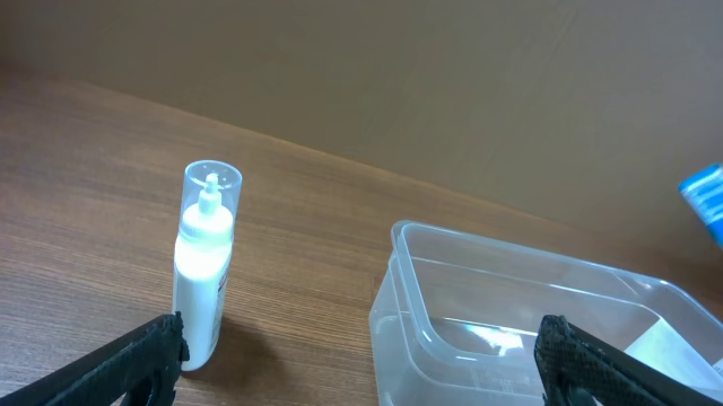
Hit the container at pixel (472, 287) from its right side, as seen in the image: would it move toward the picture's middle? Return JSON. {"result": "yes"}
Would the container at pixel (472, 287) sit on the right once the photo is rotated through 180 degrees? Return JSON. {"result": "no"}
